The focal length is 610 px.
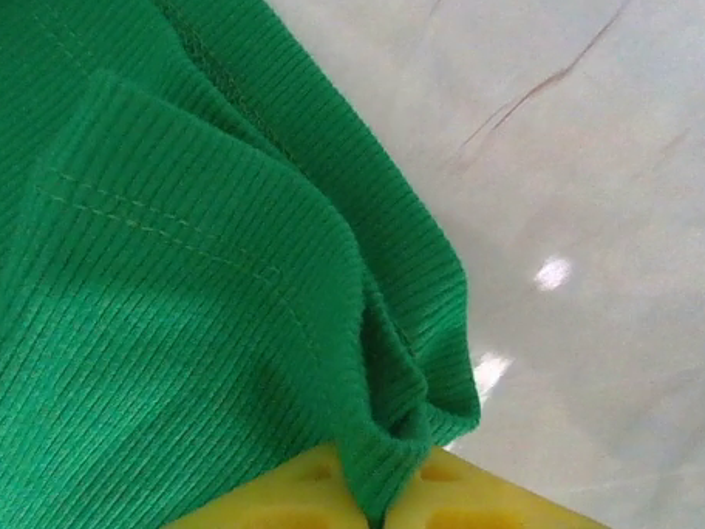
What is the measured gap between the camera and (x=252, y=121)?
4.19 inches

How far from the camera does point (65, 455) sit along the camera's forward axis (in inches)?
3.92

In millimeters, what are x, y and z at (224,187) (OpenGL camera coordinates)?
(-21, 12, -99)

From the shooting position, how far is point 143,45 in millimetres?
102

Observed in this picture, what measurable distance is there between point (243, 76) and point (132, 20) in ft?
0.067

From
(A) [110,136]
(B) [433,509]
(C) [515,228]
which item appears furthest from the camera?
(C) [515,228]

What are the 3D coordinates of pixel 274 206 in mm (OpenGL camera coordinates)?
(-13, 10, -101)

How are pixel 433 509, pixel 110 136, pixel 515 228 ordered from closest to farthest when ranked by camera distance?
pixel 433 509 < pixel 110 136 < pixel 515 228

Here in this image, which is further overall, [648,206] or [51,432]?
[648,206]

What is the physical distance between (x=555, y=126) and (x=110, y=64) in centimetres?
8.3

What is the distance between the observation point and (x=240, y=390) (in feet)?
0.343

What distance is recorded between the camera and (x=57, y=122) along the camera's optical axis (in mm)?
103

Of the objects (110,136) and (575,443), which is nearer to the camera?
(110,136)

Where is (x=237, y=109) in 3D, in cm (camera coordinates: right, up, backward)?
(-2.0, 2.7, -10.6)

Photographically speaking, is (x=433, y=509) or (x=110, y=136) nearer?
(x=433, y=509)

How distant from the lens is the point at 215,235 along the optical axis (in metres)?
0.101

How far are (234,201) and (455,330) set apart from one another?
0.045 metres

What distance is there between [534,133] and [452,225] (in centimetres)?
2.4

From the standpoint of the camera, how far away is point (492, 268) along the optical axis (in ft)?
0.388

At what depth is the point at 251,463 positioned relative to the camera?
10.5 cm

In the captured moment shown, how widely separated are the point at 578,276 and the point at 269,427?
0.067 meters

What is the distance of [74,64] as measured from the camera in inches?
4.04

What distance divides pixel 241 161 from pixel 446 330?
0.046 m
